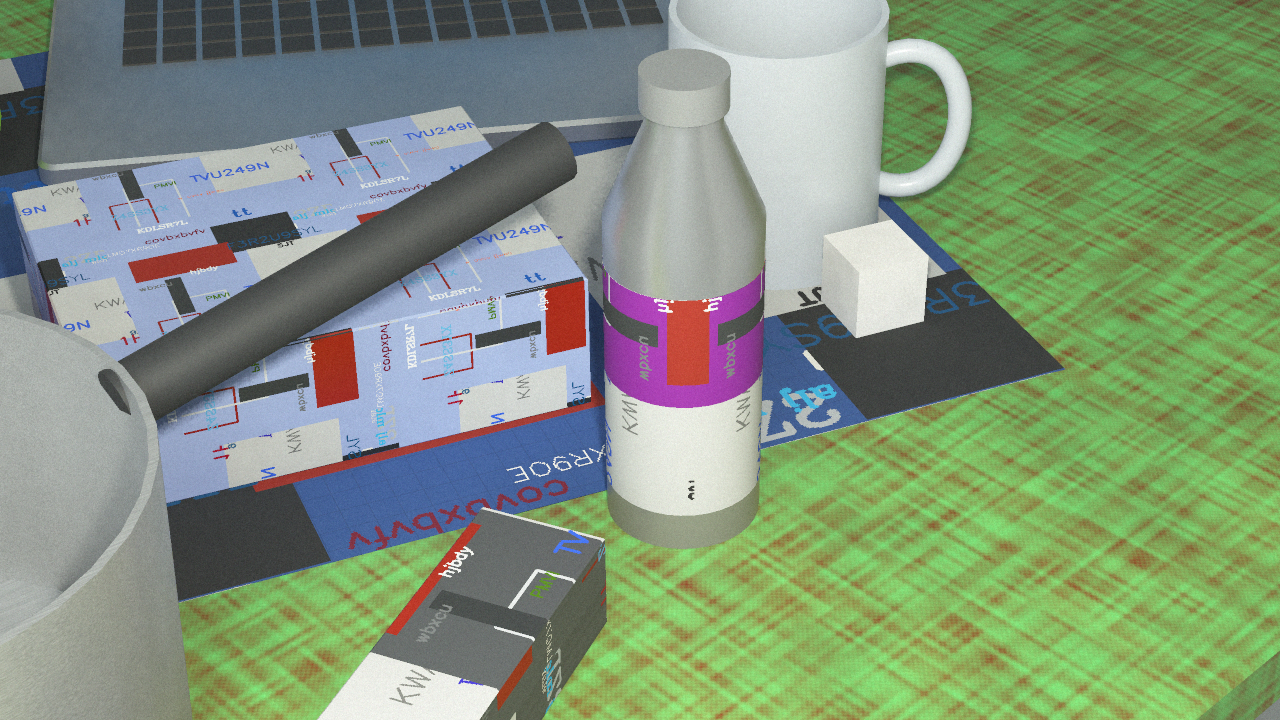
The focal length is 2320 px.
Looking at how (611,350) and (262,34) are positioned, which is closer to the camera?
(611,350)

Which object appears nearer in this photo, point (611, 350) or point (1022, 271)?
point (611, 350)

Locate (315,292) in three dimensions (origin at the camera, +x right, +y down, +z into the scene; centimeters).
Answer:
(-10.3, -2.1, 73.8)

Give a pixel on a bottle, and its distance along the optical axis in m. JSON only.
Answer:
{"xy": [683, 314], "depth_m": 0.766}

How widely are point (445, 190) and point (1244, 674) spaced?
30.9 centimetres

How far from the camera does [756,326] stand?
30.99 inches

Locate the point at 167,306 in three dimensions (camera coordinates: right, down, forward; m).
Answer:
(-0.173, -0.020, 0.851)

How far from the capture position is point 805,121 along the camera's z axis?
920mm

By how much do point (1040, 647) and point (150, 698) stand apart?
0.295 m

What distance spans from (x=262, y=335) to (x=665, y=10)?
476mm

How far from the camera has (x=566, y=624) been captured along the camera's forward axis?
29.60 inches

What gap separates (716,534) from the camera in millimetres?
822

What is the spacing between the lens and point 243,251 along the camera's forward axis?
882 millimetres

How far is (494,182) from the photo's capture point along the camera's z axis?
76.5 centimetres

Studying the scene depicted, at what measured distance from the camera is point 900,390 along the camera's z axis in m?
0.902

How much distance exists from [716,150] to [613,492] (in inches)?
5.64

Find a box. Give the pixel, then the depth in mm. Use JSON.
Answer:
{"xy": [354, 369], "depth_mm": 846}

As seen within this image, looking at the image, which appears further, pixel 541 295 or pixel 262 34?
pixel 262 34

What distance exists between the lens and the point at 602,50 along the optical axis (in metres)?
1.120
